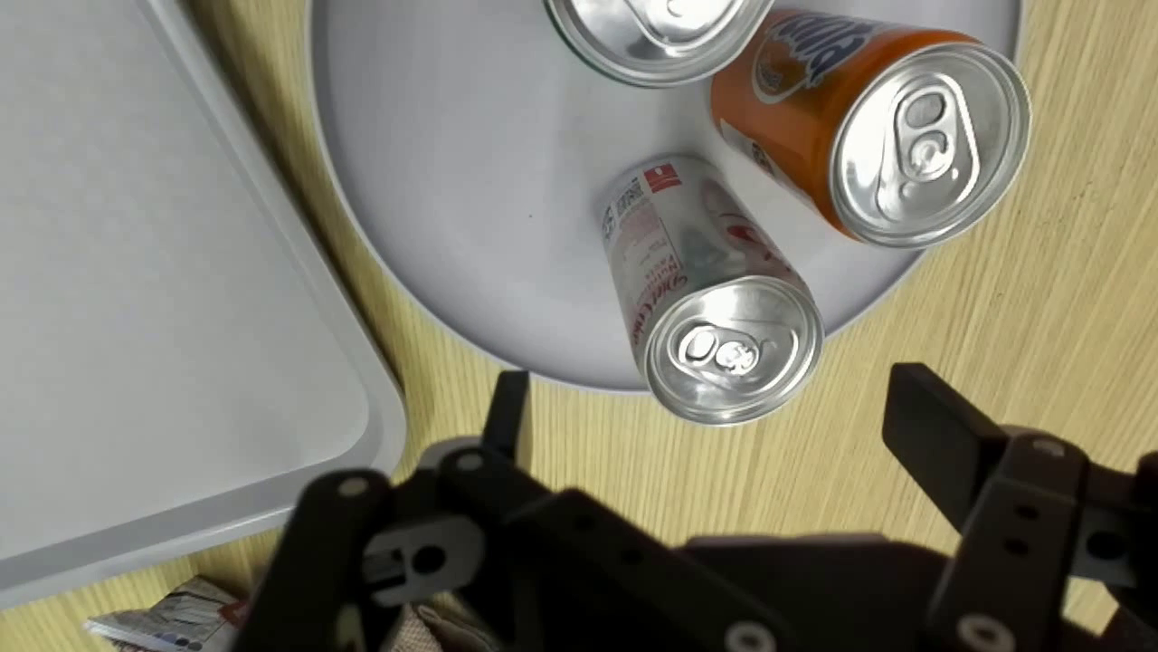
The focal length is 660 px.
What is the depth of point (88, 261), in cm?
27.2
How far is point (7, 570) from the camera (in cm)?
34.1
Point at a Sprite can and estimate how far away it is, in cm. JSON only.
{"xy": [670, 35], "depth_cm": 15.2}
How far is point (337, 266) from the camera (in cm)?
28.6
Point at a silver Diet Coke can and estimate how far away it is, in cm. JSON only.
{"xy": [648, 239], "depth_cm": 21.7}
